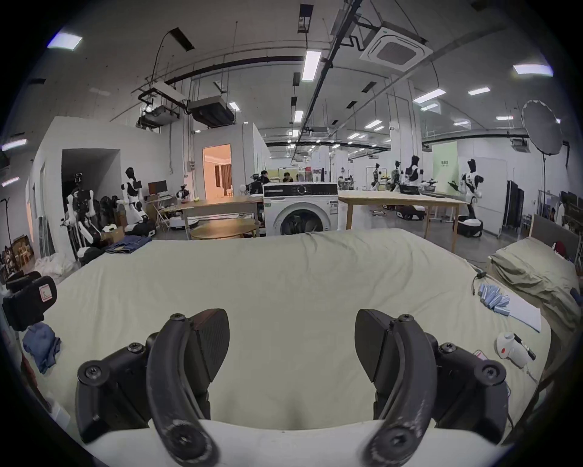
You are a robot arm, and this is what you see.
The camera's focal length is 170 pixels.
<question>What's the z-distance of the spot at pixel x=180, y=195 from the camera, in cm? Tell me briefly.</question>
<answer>The spot at pixel x=180, y=195 is at a depth of 316.5 centimetres.</answer>
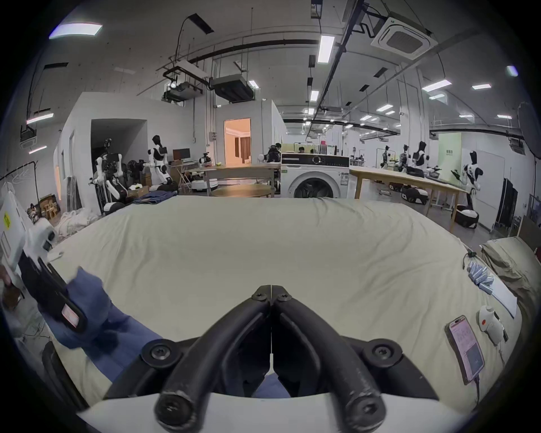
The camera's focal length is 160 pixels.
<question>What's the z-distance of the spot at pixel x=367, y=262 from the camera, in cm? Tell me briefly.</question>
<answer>The spot at pixel x=367, y=262 is at a depth of 35.9 centimetres.</answer>
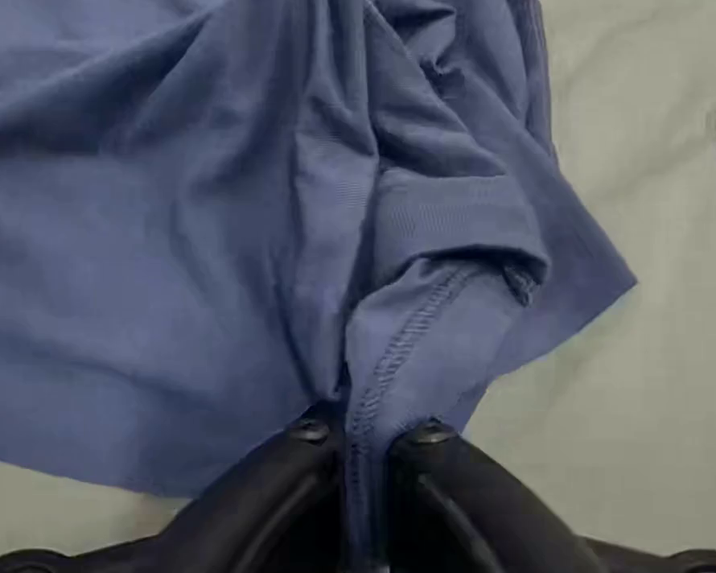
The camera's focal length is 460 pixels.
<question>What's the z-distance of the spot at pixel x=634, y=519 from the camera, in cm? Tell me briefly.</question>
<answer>The spot at pixel x=634, y=519 is at a depth of 11.2 centimetres.</answer>
